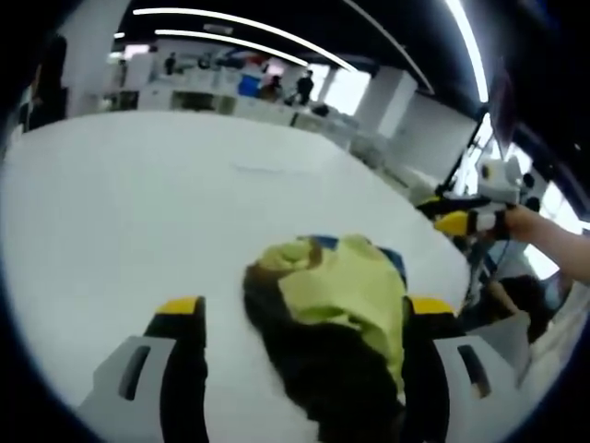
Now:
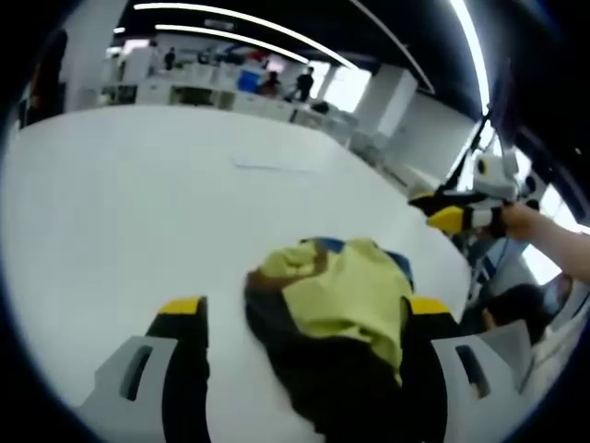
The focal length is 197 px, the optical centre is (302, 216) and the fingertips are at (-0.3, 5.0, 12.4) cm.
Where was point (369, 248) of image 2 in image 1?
[362, 244]
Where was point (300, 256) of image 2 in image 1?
[296, 251]
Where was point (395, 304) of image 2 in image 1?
[389, 298]
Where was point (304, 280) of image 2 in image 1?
[299, 272]
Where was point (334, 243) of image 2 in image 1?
[328, 240]
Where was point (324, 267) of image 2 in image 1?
[319, 261]
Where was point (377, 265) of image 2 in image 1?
[370, 260]
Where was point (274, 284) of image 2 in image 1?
[270, 276]
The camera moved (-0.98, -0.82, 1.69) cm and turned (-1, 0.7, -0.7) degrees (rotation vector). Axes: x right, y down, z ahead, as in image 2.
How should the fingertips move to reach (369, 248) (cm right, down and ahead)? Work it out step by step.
In image 1: (362, 244)
Lens distortion: small
Corrected for the turn = (362, 244) rotated by (1, -0.7, 0.7) degrees = (359, 241)
Parallax in x = 359 − 369 = -10 px
Pixels from centre = 359 − 302 = 57 px
Depth = (focal length × move right − pixels from centre × move ahead) ÷ parallax = (197 × (-0.98) − 57 × 1.69) ÷ (-10) = (-193.06 − 96.33) ÷ (-10) = -289.39 ÷ (-10) = 28.9 cm
Right of the camera ≈ 10.3 cm
Down from the camera ≈ 5.0 cm
From the fingertips = (right, down, depth) − fingertips = (10.3, 5.0, 28.9) − (-0.3, 5.0, 12.4) = (10.6, 0.0, 16.5) cm
Between the fingers? no
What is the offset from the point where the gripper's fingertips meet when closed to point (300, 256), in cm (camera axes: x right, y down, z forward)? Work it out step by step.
In image 1: (296, 251)
Lens distortion: small
Corrected for the turn = (296, 251) rotated by (1, -0.7, 0.7) degrees = (293, 247)
Parallax in y = 247 − 256 = -9 px, too small to triangulate
Depth ≈ 26.1 cm
Right of the camera = (x − centre x) × depth ÷ focal length = (300 − 302) × 26.1 ÷ 197 = -0.3 cm
Down from the camera = (y − centre y) × depth ÷ focal length = (256 − 216) × 26.1 ÷ 197 = 5.3 cm
From the fingertips = (right, down, depth) − fingertips = (-0.3, 5.3, 26.1) − (-0.3, 5.0, 12.4) = (0.0, 0.3, 13.7) cm
Between the fingers? no
